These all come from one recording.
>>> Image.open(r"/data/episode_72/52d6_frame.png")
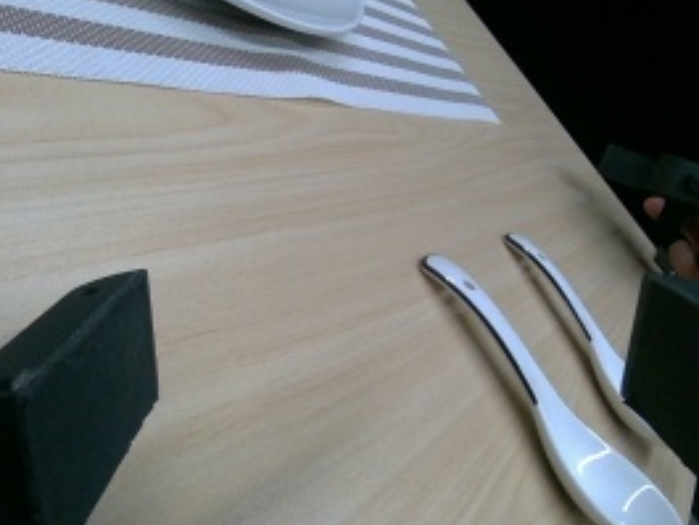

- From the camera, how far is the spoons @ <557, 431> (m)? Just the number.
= 0.207
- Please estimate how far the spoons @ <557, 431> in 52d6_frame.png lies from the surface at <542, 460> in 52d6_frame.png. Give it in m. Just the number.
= 0.013
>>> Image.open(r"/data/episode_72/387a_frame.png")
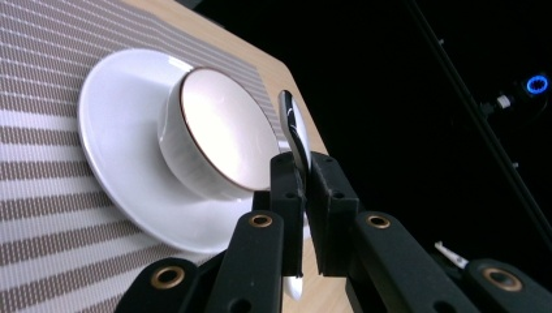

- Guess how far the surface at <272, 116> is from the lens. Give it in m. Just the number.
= 0.472
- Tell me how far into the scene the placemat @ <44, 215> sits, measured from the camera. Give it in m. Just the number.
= 0.162
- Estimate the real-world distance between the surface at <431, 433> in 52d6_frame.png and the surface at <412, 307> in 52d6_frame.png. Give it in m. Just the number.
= 0.049
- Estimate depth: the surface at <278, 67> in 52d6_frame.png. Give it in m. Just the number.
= 0.244
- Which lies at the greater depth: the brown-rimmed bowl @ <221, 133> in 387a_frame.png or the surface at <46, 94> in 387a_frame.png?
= brown-rimmed bowl @ <221, 133> in 387a_frame.png
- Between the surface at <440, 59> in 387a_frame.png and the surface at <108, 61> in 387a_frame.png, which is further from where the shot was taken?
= surface at <440, 59> in 387a_frame.png
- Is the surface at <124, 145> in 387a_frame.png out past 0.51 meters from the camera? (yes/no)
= no
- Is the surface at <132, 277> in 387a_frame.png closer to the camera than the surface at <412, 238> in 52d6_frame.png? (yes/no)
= yes
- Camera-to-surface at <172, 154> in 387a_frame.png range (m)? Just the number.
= 0.204
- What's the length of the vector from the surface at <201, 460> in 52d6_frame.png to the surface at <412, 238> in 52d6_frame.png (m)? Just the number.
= 0.141
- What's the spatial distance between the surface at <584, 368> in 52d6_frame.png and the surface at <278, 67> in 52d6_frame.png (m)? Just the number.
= 0.201
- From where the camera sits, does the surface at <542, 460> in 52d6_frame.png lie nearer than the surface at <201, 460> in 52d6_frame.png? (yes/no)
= no
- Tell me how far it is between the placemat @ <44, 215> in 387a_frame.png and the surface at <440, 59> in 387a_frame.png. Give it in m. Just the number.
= 1.337
